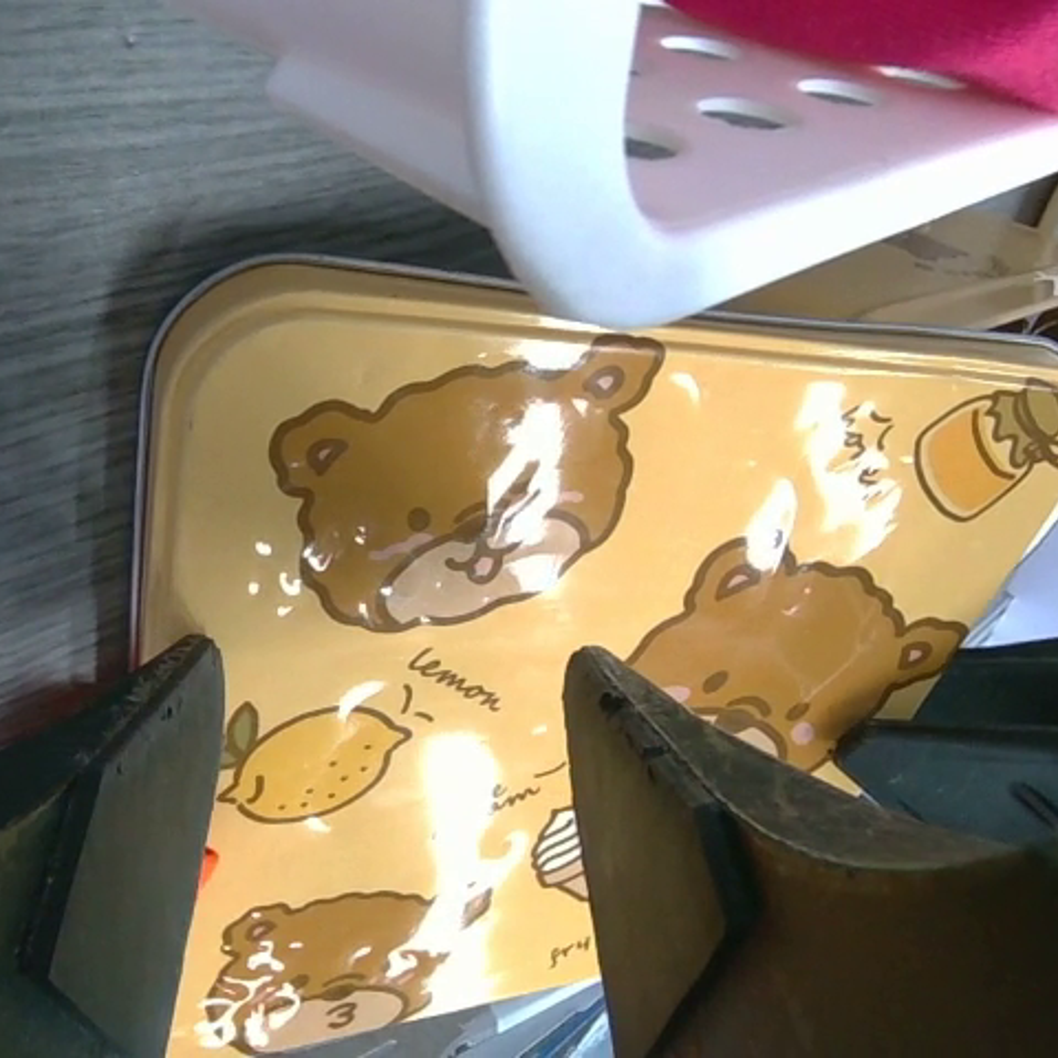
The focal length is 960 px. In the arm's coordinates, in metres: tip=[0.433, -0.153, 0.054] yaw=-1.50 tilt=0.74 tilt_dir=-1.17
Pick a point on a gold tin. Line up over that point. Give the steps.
Gold tin: pixel (466, 486)
Spot straight below the gripper: (352, 618)
Offset right in the picture ≈ 0.019 m
Offset up in the picture ≈ 0.020 m
Picture right, in the arm's axes = (cos(yaw), sin(yaw)) = (cos(-1.50), sin(-1.50)) = (0.071, -0.997)
Picture up, in the arm's axes = (-sin(yaw), cos(yaw)) = (0.997, 0.071)
Move = offset right × picture right + offset up × picture up = 0.019 × (0.071, -0.997) + 0.020 × (0.997, 0.071) = (0.021, -0.018) m
New position = tip + move = (0.433, -0.153) + (0.021, -0.018) = (0.454, -0.171) m
Length of the move = √(0.021² + (-0.018)²) = 0.028 m
Lined up already (within 0.02 m)? 0.028 ≥ 0.02, so no
